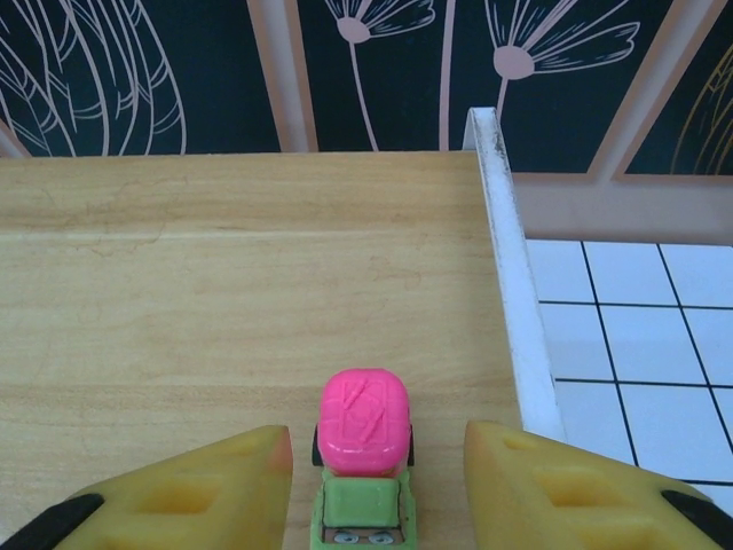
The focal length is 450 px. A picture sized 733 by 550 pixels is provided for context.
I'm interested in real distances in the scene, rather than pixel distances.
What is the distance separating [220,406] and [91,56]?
431mm

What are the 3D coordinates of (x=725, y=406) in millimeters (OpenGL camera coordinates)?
(387, -136, -482)

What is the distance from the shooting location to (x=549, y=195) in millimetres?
550

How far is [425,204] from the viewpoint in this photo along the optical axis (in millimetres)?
207

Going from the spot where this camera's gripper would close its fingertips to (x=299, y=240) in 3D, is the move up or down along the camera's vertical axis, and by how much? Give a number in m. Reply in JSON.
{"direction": "up", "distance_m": 0.052}

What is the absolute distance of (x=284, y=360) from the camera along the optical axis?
0.550 feet

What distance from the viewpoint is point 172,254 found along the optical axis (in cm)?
19.6

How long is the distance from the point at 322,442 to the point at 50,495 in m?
0.097

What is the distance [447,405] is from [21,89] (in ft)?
1.804

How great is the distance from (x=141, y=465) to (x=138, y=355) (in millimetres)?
41

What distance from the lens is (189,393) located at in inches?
6.36

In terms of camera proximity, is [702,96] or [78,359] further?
[702,96]

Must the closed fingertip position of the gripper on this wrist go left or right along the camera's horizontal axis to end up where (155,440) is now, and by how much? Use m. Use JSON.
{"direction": "left", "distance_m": 0.074}

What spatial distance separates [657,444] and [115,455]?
0.509 meters

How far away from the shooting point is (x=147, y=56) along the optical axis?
0.427 m

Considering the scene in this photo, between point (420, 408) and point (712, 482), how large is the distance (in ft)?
1.506

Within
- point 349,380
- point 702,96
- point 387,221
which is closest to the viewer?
point 349,380

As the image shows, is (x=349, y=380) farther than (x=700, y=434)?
No

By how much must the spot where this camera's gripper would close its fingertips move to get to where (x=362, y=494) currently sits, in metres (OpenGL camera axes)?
(-0.003, -0.020, -0.022)

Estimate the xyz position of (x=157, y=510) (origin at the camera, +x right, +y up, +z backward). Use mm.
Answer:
(-32, -35, -68)

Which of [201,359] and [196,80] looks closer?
[201,359]

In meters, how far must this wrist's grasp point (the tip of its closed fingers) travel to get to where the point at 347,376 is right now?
0.038

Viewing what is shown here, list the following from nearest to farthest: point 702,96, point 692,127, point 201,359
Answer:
point 201,359 → point 702,96 → point 692,127

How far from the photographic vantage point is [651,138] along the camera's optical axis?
18.67 inches

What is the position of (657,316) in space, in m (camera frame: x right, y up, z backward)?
(0.353, -0.045, -0.542)

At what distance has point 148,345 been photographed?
0.173 m

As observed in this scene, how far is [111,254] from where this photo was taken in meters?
0.197
